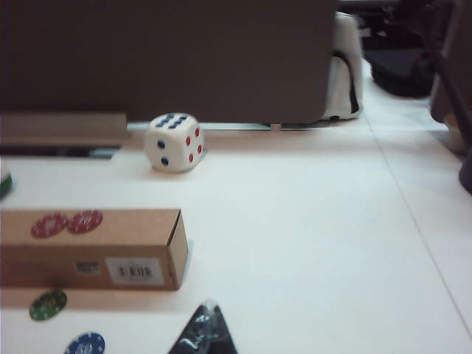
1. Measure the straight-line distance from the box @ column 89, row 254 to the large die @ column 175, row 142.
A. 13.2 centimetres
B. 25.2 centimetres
B. 25.2 centimetres
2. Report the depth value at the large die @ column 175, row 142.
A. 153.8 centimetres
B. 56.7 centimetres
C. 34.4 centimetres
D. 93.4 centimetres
B. 56.7 centimetres
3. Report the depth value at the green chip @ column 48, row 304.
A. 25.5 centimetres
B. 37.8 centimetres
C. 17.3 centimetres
B. 37.8 centimetres
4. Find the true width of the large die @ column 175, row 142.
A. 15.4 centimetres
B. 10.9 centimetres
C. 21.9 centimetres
B. 10.9 centimetres
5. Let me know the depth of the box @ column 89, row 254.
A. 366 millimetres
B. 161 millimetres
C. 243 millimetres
A. 366 millimetres
